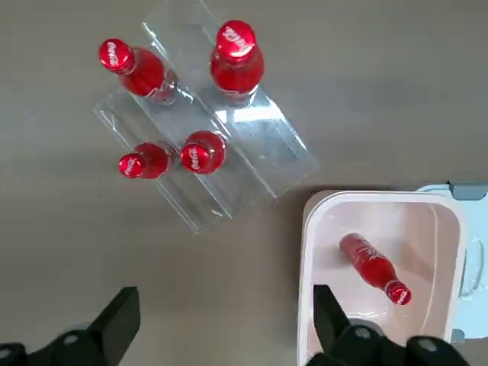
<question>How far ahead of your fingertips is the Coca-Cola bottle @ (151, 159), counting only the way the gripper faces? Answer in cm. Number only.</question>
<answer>21.4</answer>
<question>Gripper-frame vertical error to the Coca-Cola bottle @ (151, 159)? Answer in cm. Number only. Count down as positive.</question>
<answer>-6.0</answer>
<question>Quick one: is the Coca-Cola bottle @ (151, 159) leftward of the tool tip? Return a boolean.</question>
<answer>true</answer>
